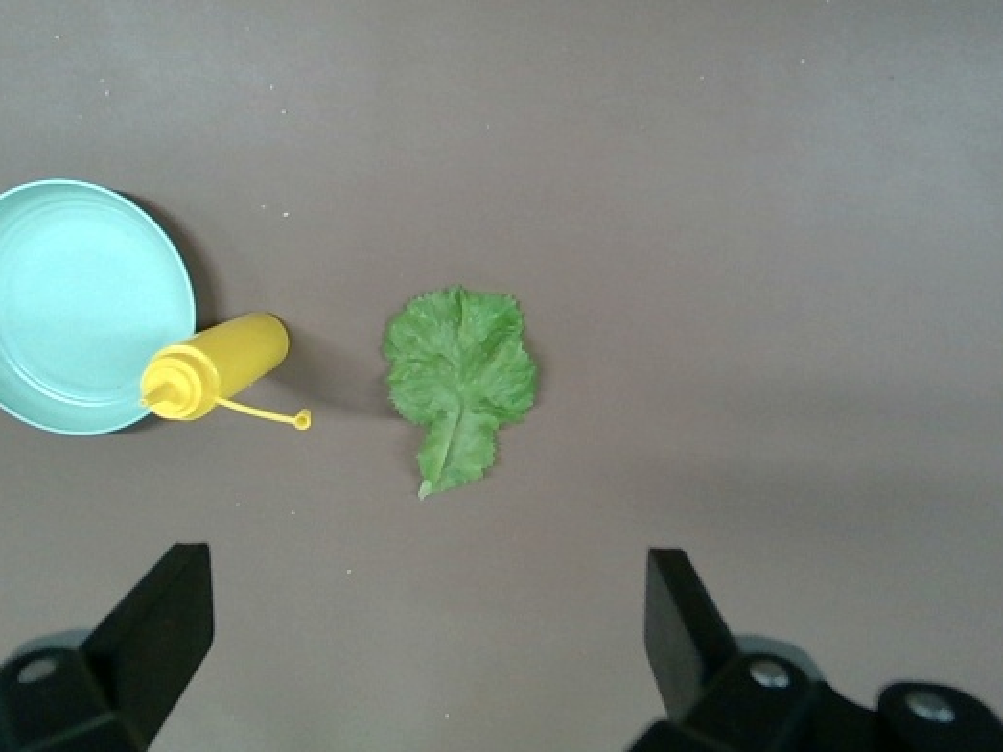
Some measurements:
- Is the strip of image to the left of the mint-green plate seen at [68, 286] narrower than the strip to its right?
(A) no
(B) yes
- B
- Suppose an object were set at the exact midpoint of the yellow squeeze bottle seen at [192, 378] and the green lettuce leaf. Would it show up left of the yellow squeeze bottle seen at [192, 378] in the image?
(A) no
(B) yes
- A
